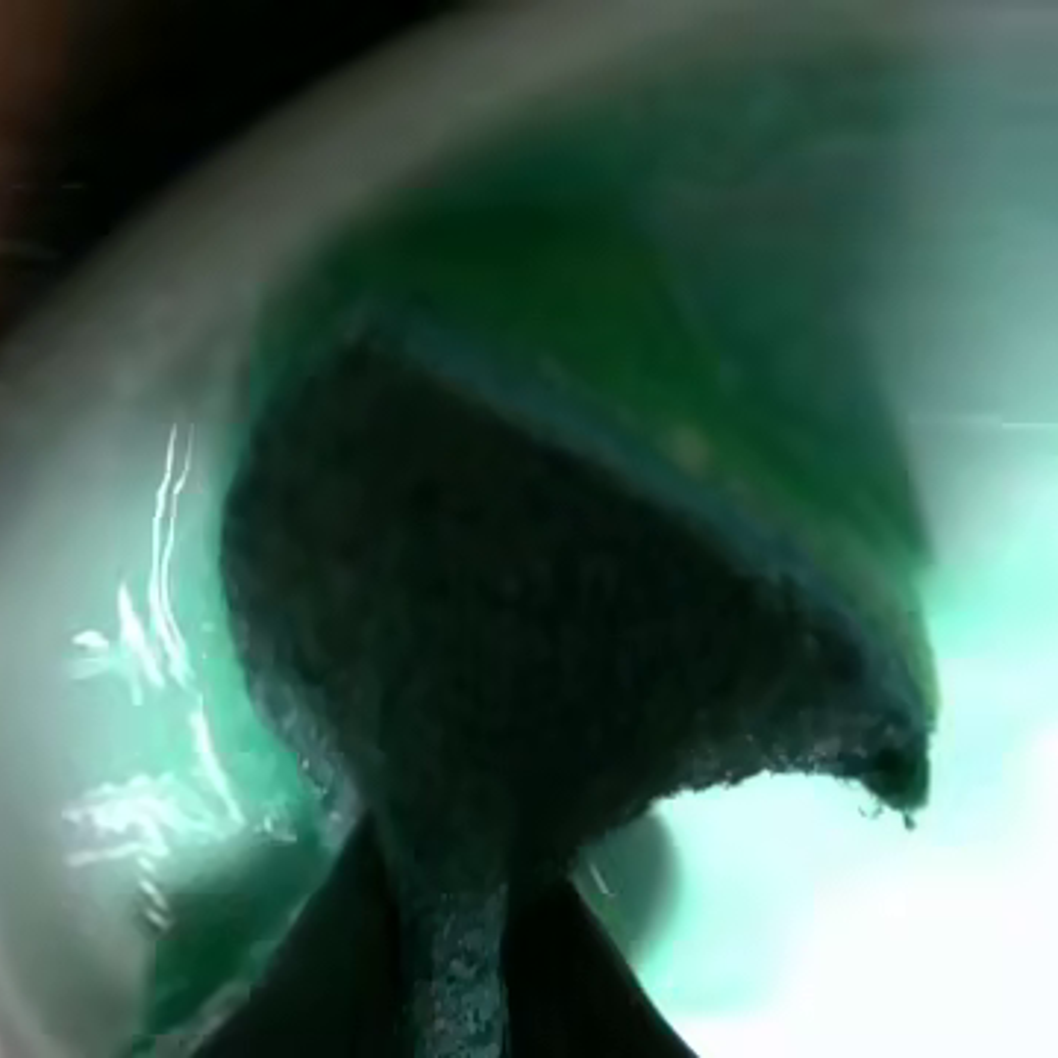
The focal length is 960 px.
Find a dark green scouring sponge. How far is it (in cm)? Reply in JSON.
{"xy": [571, 574], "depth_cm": 7.6}
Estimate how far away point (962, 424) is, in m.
0.083
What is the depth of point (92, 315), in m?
0.081
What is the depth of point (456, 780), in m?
0.076
